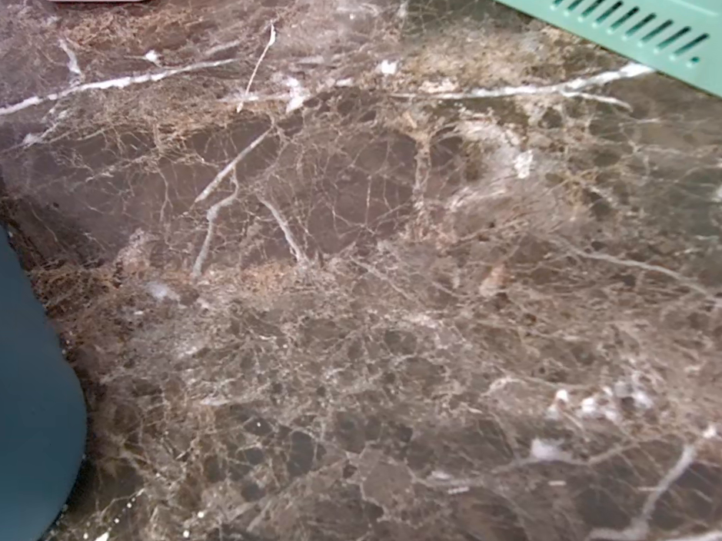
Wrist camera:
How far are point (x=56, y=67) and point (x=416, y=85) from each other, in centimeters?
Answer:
19.7 centimetres
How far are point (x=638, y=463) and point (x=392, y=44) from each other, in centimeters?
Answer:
18.9 centimetres
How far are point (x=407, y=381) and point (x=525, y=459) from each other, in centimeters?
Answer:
4.3 centimetres
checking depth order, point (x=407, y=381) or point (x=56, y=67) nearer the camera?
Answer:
point (x=407, y=381)
